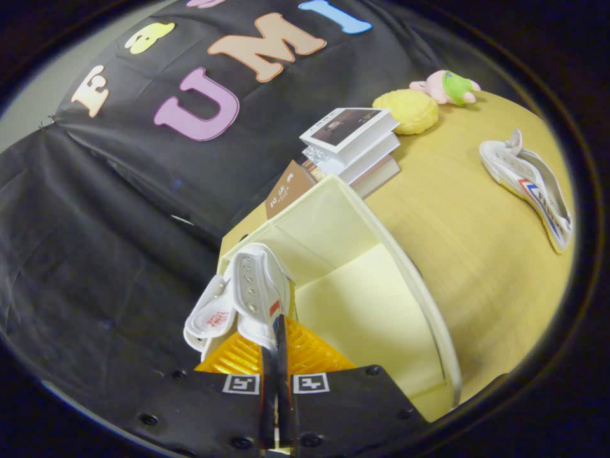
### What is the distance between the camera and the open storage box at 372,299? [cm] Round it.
Approximately 25 cm.

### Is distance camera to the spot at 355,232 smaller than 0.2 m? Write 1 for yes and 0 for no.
0

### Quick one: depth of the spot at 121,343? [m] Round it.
Approximately 0.36 m.

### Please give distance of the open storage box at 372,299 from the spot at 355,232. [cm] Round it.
The distance is about 10 cm.

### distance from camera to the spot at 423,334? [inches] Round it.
Its depth is about 7 in.

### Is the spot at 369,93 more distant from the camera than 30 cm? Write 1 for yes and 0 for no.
1

